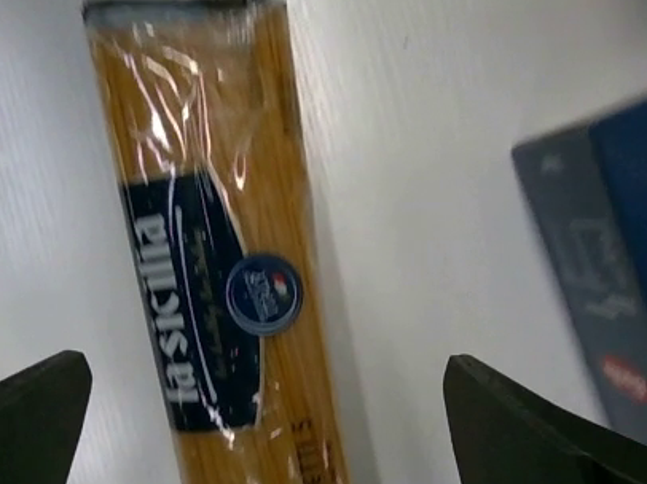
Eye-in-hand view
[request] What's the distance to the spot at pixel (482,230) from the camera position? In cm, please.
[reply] Maybe 27.6 cm.
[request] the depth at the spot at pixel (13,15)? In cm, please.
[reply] Somewhere near 26.2 cm.
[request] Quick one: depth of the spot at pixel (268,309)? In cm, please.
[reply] The spot at pixel (268,309) sits about 24.1 cm away.
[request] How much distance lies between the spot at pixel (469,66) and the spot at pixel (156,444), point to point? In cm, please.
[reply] Estimated: 21.5 cm.
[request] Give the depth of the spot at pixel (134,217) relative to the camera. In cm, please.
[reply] It's 24.2 cm away.
